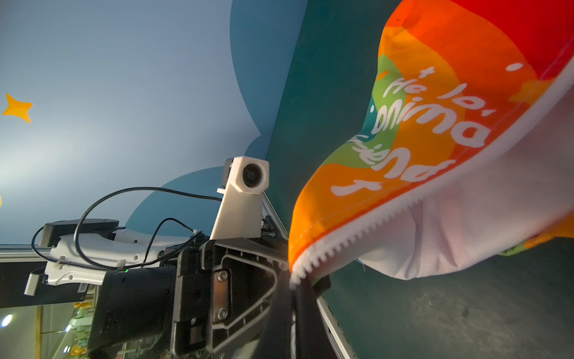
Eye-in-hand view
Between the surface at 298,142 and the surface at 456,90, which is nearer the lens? the surface at 456,90
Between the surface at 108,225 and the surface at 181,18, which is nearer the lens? the surface at 108,225
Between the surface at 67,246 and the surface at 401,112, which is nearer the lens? the surface at 401,112
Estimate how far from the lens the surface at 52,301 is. 0.260 metres
